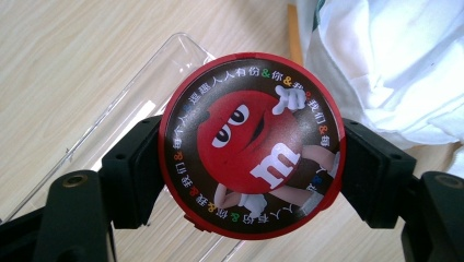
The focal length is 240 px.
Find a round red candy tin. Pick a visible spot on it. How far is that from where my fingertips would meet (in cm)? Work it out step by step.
Where the fingertips would meet: at (253, 135), depth ≈ 11.2 cm
Round red candy tin: at (252, 143), depth ≈ 8.1 cm
Ahead = object depth - fingertip depth = 8.1 - 11.2 = -3.1 cm
Right of the fingertips ≈ -0.3 cm
Down from the fingertips ≈ 0.2 cm
Total distance = √(ahead² + right² + down²) = √((-3.1)² + (-0.3)² + 0.2²) = 3.1 cm
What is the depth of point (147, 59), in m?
0.281
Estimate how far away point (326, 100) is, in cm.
8.0
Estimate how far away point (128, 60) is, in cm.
28.4
